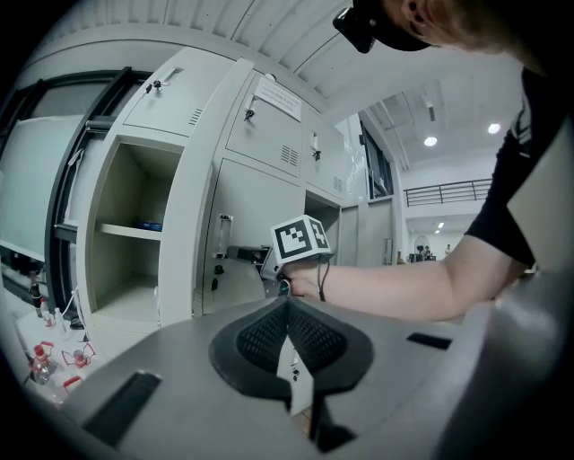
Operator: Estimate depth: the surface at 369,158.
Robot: The surface at 369,158 lies at roughly 9.1 feet from the camera.
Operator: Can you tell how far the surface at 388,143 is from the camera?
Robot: The camera's distance to the surface at 388,143 comes out to 11.9 feet.
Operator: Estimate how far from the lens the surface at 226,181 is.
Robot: The surface at 226,181 lies at roughly 1.0 feet from the camera.
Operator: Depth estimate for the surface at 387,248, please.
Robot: The surface at 387,248 appears at a camera distance of 1.3 feet.
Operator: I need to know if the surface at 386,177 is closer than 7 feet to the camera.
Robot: no
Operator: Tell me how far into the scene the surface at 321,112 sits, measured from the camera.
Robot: The camera's distance to the surface at 321,112 comes out to 4.2 feet.
